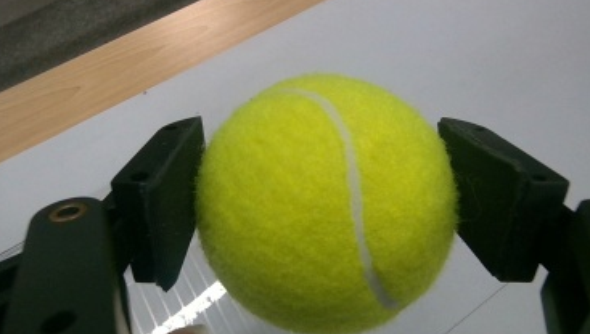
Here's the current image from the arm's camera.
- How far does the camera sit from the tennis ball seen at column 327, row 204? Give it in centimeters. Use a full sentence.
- The z-distance from the camera to the tennis ball seen at column 327, row 204 is 7.7 centimeters.
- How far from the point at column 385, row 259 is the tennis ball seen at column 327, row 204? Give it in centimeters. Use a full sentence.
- The actual distance between the tennis ball seen at column 327, row 204 and the point at column 385, row 259 is close to 1.8 centimeters.
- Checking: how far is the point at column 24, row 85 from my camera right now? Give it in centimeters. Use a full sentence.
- Looking through the camera, the point at column 24, row 85 is about 35.4 centimeters away.
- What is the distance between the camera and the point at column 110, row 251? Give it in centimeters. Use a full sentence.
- The distance from the camera to the point at column 110, row 251 is 6.5 centimeters.
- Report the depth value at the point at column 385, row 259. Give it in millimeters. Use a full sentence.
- The range from the camera to the point at column 385, row 259 is 78 millimeters.
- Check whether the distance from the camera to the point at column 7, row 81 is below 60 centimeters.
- no
